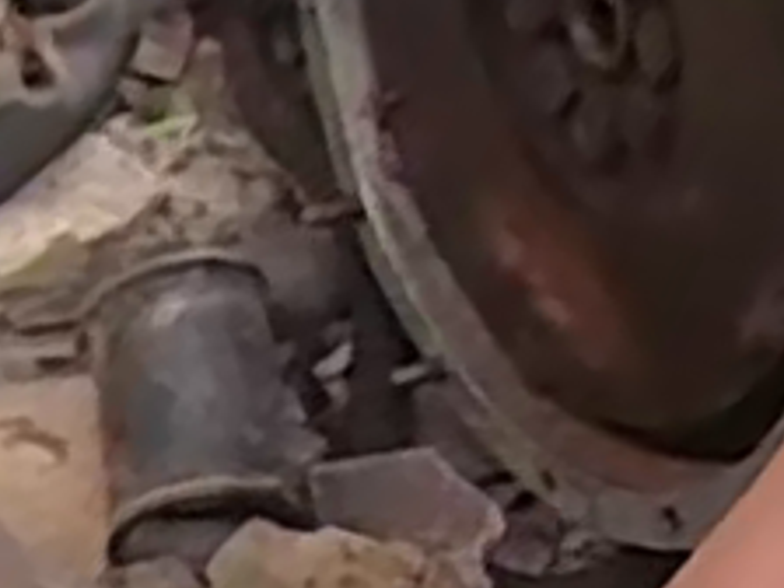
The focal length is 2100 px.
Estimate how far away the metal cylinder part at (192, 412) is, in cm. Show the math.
Opposite edges: (198, 254), (198, 570)
True span ~ 13.6 cm
Apparent span = 570 - 254 = 316 px
Distance from the camera = focal length * true span / apparent span = 2100 * 13.6 / 316 = 90.4 cm
